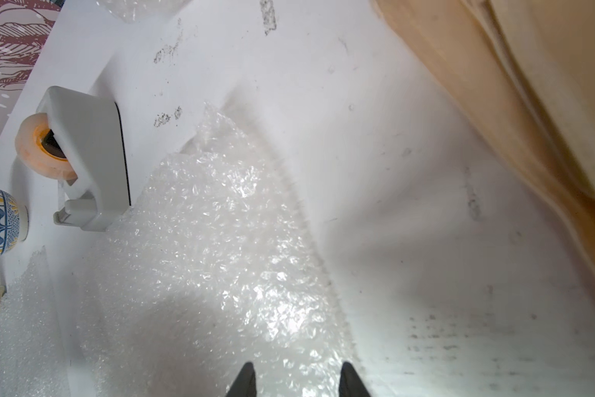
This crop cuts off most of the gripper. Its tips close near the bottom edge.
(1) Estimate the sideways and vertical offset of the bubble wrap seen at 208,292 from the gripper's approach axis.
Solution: 6.5 cm left, then 3.3 cm down
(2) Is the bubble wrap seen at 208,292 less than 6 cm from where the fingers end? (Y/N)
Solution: N
